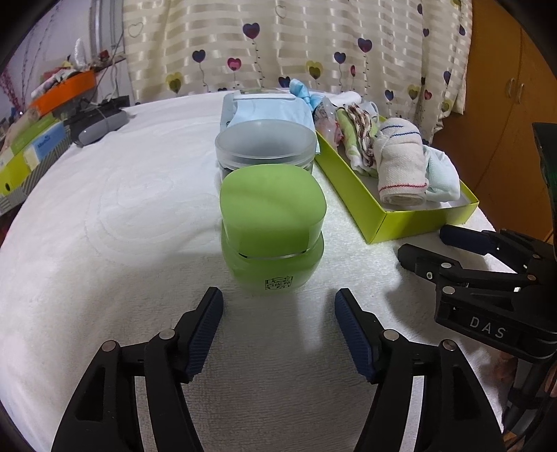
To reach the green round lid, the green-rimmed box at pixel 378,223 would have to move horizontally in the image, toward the left.
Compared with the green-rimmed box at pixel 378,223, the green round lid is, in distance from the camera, closer.
